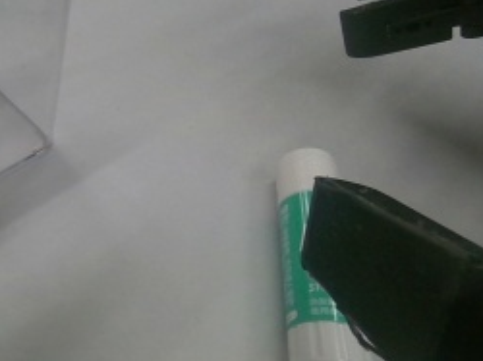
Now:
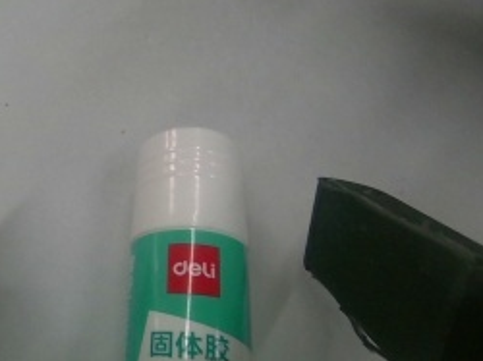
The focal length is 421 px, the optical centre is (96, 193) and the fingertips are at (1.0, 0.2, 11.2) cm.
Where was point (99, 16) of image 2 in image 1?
[234, 88]
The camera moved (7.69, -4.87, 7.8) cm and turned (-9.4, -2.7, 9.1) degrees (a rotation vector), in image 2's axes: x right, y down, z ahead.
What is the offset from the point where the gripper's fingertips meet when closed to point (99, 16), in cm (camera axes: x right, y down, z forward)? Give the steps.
Same point in image 1: (234, 88)
Lens distortion: small
Corrected for the turn = (234, 88) rotated by (9.4, 2.7, -9.1) degrees = (240, -16)
Shift in x = 240 - 99 = 141 px
Pixels from centre = 240 - 96 = 144 px
Depth = (focal length * move right - pixels from centre * move ahead) / shift = (421 * 7.69 - 144 * 7.8) / 141 = (3237.49 - 1123.2) / 141 = 2114.29 / 141 = 15.0 cm
Right of the camera = (x - centre x) * depth / focal length = (99 - 96) * 15.0 / 421 = 0.1 cm
Down from the camera = (y - centre y) * depth / focal length = (16 - 193) * 15.0 / 421 = -6.3 cm
Offset = (right, down, depth) - fingertips = (0.1, -6.3, 15.0) - (1.0, 0.2, 11.2) = (-0.9, -6.5, 3.8) cm
Would closing now pinch that exact spot? no
